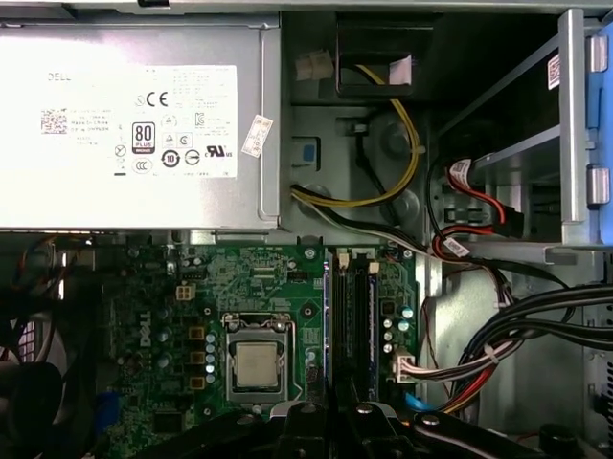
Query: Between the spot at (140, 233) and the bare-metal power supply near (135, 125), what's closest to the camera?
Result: the bare-metal power supply near (135, 125)
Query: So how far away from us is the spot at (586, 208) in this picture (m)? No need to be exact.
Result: 0.14 m
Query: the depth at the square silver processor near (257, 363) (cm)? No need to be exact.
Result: 28 cm
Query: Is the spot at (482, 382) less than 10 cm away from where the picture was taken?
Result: no
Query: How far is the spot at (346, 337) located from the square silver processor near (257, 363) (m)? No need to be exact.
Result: 0.07 m
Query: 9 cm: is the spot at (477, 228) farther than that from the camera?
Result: yes
